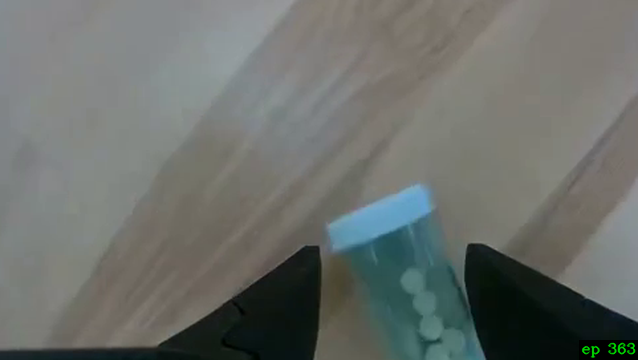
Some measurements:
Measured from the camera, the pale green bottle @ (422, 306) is 118 mm away.
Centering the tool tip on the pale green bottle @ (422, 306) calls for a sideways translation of 9 mm right.
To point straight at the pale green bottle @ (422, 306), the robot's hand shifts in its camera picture down.
